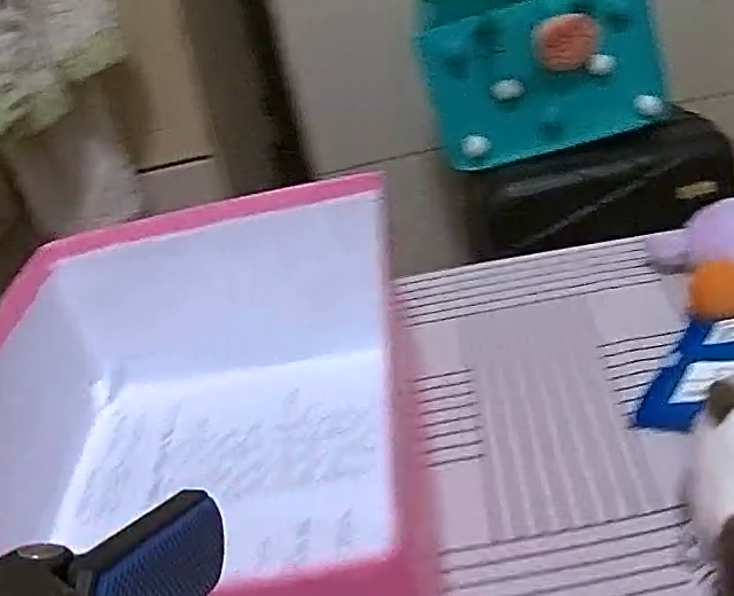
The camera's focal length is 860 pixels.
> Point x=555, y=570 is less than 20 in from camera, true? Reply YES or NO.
YES
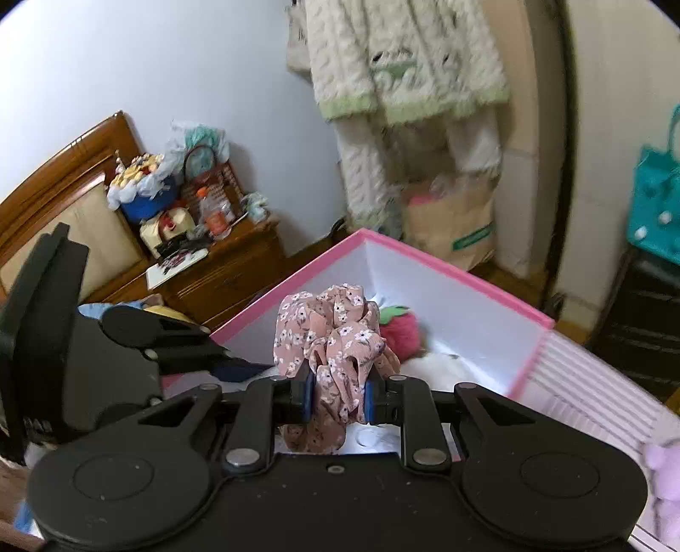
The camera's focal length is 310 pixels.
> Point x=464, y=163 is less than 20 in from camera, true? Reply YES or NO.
NO
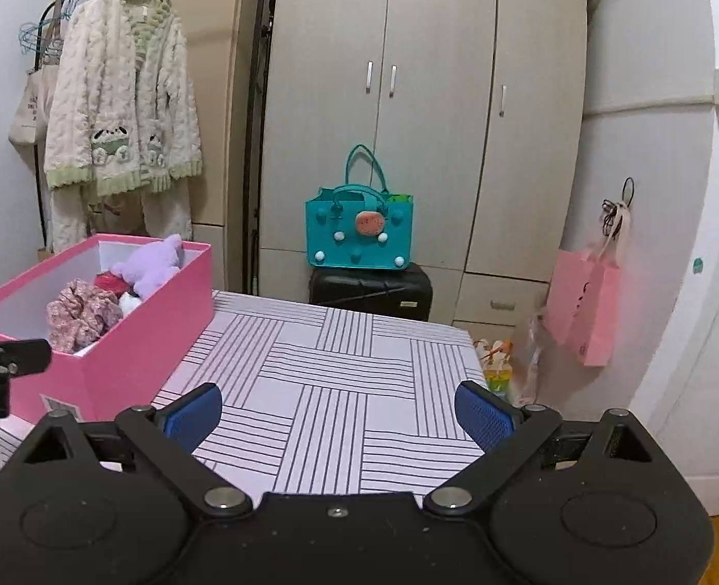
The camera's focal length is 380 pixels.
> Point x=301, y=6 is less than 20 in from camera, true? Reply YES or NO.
NO
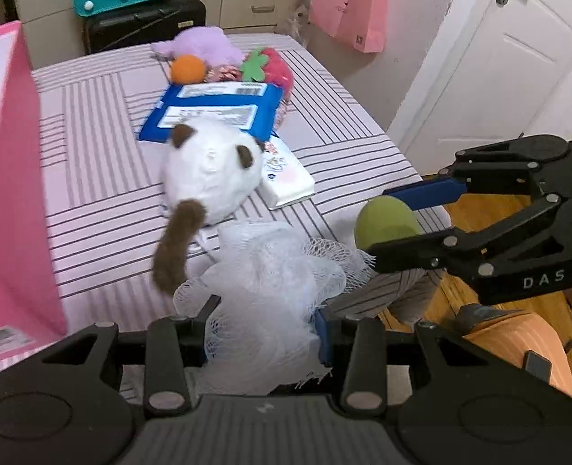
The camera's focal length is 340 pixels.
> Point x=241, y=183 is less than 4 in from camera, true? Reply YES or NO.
NO
